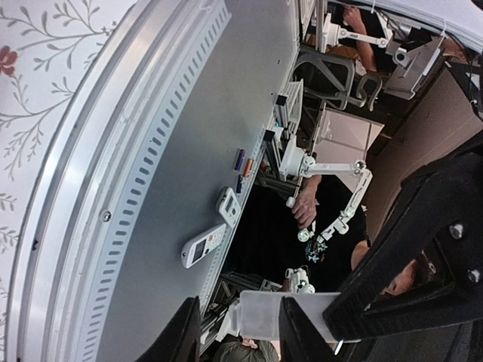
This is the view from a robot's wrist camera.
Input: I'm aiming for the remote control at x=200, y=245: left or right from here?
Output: left
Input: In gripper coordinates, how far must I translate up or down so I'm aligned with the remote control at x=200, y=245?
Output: It's 18 centimeters down.
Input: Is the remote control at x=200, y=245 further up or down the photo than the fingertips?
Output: In the photo, the remote control at x=200, y=245 appears further up.
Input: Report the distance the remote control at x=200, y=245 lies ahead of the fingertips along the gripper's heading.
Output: Close to 25 centimeters.
